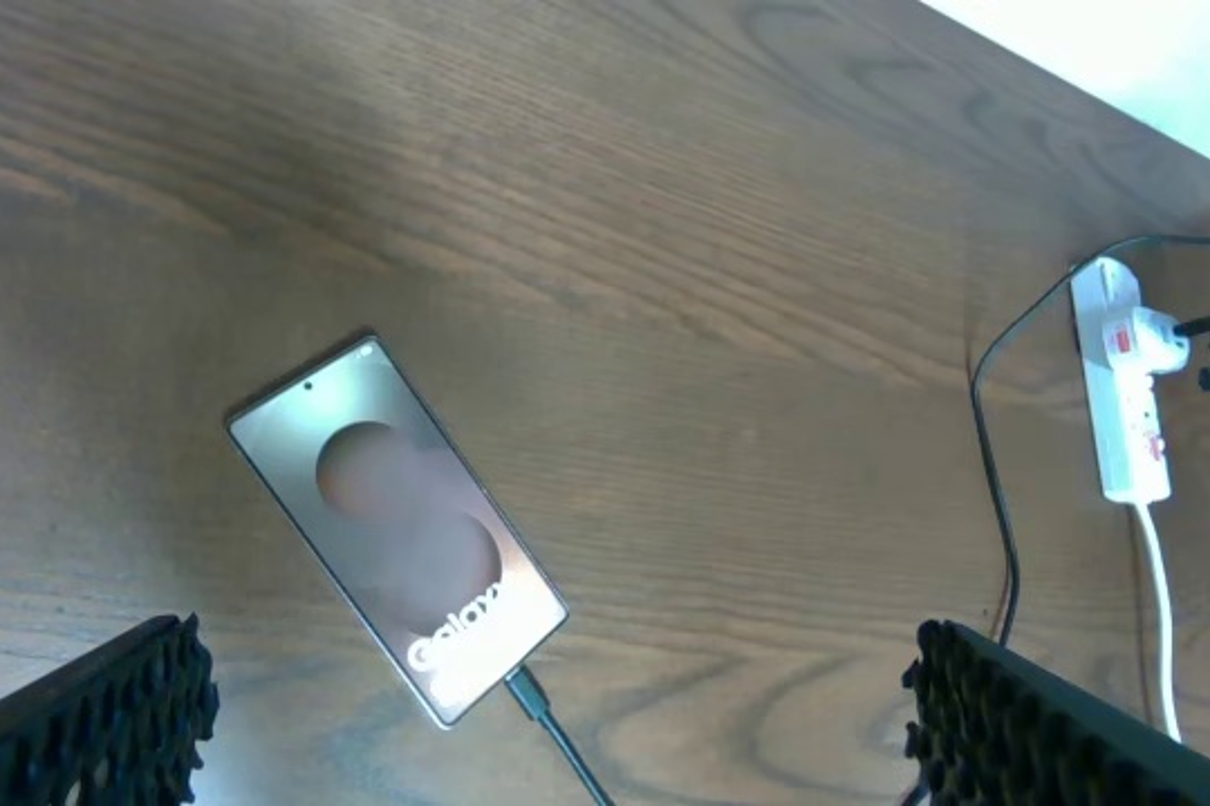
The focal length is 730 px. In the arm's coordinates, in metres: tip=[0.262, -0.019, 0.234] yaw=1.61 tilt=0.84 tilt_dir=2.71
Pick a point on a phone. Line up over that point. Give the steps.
Phone: pixel (341, 439)
Where the gripper would land: (308, 620)
Error right in the picture ≈ 0.005 m
Error up in the picture ≈ 0.078 m
Picture right, in the arm's axes = (cos(yaw), sin(yaw)) = (cos(1.61), sin(1.61)) = (-0.039, 0.999)
Picture up, in the arm's axes = (-sin(yaw), cos(yaw)) = (-0.999, -0.039)
Move = error right · picture right + error up · picture up = 0.005 · (-0.039, 0.999) + 0.078 · (-0.999, -0.039) = (-0.078, 0.002) m
Goal = tip + move = (0.262, -0.019) + (-0.078, 0.002) = (0.184, -0.017) m
Length of the move = √((-0.078)² + 0.002²) = 0.078 m
Lined up already (within 0.02 m)? 0.078 ≥ 0.02, so no
